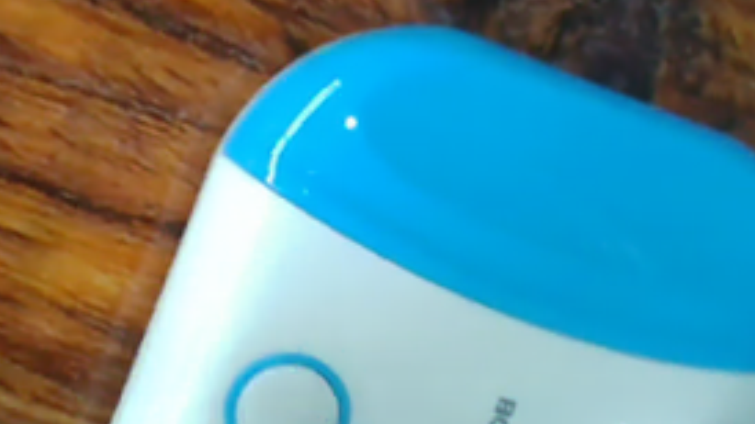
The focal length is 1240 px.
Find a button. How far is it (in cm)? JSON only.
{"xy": [285, 414], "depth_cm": 25.9}
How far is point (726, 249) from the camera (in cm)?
28.2
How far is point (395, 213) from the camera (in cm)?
25.8
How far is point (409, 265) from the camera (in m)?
0.258
